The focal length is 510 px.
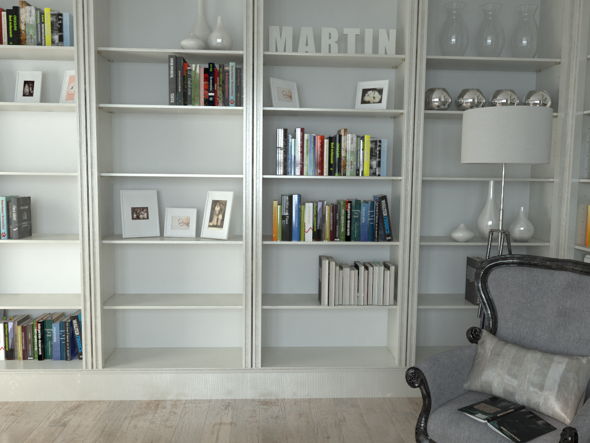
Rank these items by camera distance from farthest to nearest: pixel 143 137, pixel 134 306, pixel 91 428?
pixel 143 137, pixel 134 306, pixel 91 428

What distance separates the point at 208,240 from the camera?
3.18 metres

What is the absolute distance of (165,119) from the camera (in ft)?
11.1

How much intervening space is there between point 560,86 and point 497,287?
4.85ft

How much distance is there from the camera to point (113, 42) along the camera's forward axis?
3.32m

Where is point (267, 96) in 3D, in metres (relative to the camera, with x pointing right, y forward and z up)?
(-0.18, 3.40, 0.83)

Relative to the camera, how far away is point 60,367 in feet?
10.3

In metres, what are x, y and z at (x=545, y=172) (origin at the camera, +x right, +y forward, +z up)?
(1.64, 3.36, 0.32)

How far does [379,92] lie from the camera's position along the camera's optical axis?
317cm

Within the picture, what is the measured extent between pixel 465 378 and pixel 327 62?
2032 mm

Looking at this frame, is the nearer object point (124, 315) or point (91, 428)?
point (91, 428)

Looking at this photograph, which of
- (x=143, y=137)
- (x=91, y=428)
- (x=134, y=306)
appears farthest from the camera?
(x=143, y=137)

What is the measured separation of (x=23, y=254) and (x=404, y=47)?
2830 mm

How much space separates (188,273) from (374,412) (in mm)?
1500

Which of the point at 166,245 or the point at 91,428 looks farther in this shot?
the point at 166,245

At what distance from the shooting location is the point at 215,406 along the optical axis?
3076 millimetres

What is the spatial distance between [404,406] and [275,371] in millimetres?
816

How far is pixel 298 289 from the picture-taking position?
11.6ft

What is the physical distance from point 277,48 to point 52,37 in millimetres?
1368

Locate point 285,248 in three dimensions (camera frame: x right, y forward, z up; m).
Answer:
(-0.07, 3.50, -0.19)

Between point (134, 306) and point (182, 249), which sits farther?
point (182, 249)

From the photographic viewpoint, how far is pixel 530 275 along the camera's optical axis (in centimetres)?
242

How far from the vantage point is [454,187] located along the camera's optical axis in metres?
3.52
